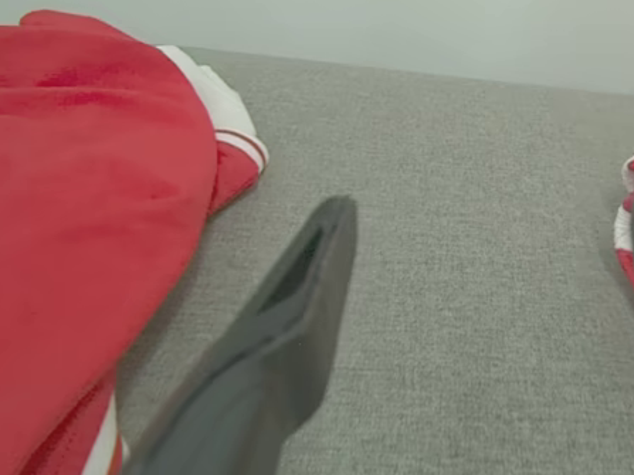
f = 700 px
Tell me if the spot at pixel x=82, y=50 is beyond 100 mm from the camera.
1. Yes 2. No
1

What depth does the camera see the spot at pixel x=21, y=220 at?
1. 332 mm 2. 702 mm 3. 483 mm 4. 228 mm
4

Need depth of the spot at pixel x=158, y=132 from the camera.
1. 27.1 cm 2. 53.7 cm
1

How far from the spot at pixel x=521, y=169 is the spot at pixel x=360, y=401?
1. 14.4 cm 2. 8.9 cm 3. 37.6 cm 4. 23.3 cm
1

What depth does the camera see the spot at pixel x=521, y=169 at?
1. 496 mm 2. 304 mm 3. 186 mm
2

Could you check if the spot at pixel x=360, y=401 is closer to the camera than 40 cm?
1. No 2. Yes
2

